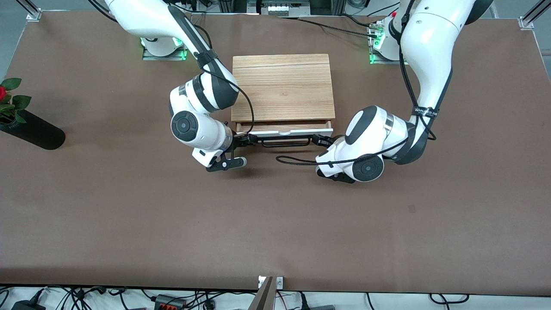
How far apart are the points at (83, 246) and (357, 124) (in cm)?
103.2
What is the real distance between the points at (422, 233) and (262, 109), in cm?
72.7
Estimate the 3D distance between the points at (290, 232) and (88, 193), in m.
0.784
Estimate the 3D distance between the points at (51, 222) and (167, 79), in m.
0.706
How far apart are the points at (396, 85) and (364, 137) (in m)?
0.714
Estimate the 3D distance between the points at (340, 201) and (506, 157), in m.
0.694
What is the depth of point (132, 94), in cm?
121.4
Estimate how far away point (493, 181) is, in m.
1.084
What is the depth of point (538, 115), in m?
1.179
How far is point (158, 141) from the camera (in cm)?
114.2
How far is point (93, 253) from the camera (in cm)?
100.1
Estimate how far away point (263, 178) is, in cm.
109.3
